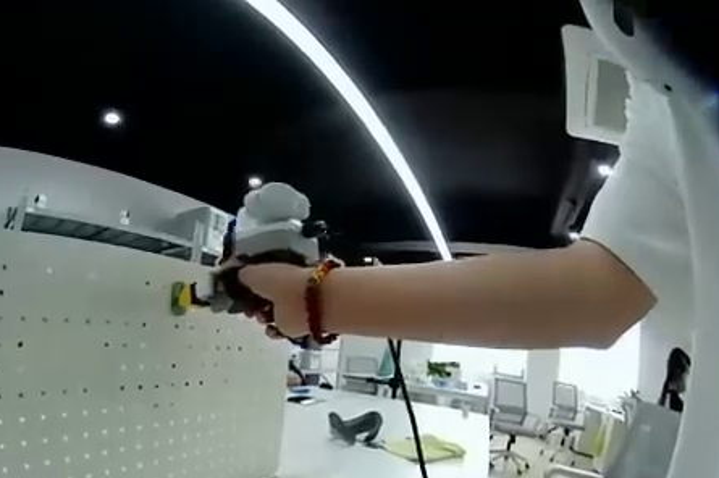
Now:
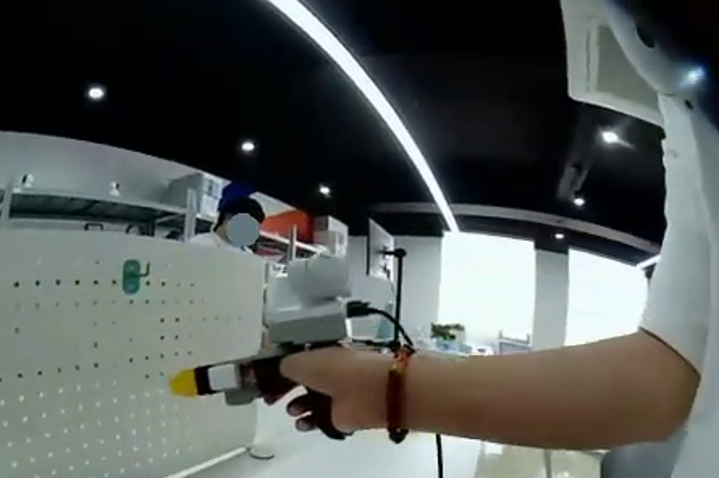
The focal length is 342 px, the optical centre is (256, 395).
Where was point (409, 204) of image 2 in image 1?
[407, 242]
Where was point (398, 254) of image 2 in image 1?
hidden
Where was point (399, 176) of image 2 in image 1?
[399, 214]
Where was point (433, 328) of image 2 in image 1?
[429, 365]
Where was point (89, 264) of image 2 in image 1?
[140, 284]
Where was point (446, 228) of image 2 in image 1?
hidden
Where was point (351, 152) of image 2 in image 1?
[353, 191]
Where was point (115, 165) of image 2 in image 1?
[124, 193]
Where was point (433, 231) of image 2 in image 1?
hidden
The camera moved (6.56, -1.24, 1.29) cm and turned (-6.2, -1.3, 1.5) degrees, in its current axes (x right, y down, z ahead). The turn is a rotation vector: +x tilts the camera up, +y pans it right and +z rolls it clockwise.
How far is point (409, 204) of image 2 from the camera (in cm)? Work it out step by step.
In image 1: (407, 242)
Lens distortion: too large to triangulate
Depth ≈ 445.5 cm
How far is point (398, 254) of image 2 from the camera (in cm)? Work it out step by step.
In image 1: hidden, so can't triangulate
Depth ≈ 200.6 cm
